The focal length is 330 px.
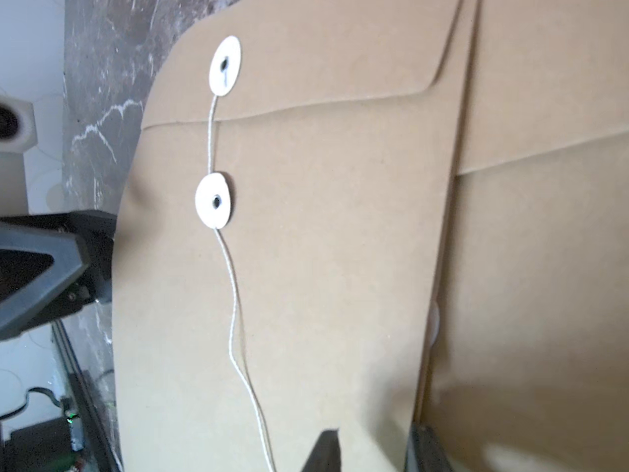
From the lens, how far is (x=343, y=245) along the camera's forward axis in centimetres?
11.3

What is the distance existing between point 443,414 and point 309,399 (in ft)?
0.177

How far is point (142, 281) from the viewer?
246 millimetres

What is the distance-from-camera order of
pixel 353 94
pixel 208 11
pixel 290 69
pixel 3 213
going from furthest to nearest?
pixel 3 213 → pixel 208 11 → pixel 290 69 → pixel 353 94

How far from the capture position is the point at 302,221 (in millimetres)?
130

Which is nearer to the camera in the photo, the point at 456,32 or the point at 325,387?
the point at 456,32

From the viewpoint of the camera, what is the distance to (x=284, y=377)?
0.134 m

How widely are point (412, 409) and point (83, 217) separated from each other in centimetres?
27.4

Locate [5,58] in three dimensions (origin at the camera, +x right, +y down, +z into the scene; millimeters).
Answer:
(-445, -240, 599)

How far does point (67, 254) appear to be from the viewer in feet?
0.650

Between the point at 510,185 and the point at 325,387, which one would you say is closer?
the point at 510,185

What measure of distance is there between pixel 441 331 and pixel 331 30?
0.330 feet

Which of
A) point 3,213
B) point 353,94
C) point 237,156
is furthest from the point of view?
point 3,213

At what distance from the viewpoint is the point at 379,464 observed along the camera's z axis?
9.7 centimetres

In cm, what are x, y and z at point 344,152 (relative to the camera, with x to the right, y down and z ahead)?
(1.1, -2.6, 11.4)

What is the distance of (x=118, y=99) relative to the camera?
0.362m

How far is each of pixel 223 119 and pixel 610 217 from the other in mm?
162

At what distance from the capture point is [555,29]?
0.068m

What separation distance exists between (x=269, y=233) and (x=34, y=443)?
1.555 ft

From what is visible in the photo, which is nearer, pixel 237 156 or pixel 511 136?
pixel 511 136

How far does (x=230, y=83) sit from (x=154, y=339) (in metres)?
0.155

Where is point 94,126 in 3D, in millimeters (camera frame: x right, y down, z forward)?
(-243, -113, 438)

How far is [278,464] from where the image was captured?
138 millimetres
